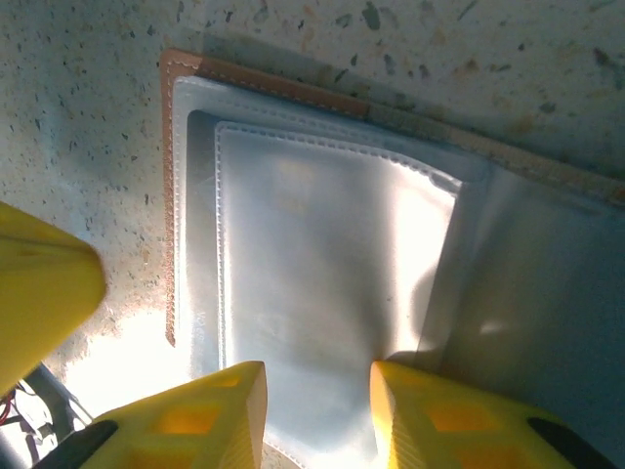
Operator: Relative to pixel (254, 164), how far back does pixel (42, 194) sit?
Robot: 9.0 centimetres.
Operator: Relative to pixel (142, 388), how far back does pixel (53, 374) sit?
Robot: 8.6 centimetres.
Operator: Relative to pixel (378, 115), how far back does pixel (93, 346) sit?
Robot: 13.4 centimetres.
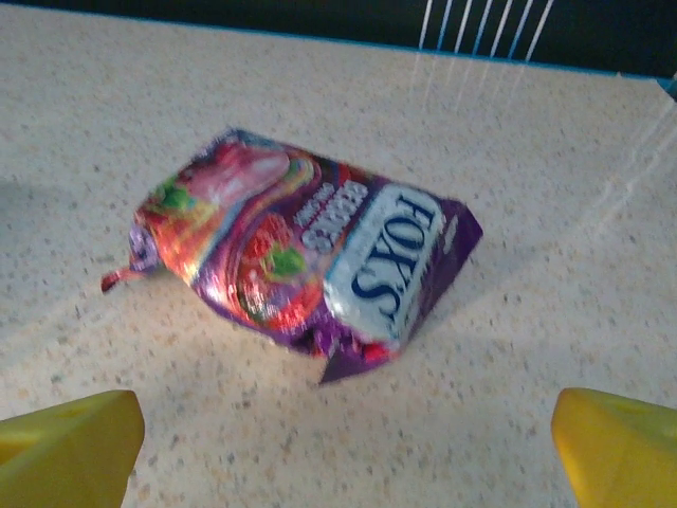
Operator: Relative to pixel (104, 363), how far back does pixel (510, 91) sit?
Robot: 18.3 centimetres.
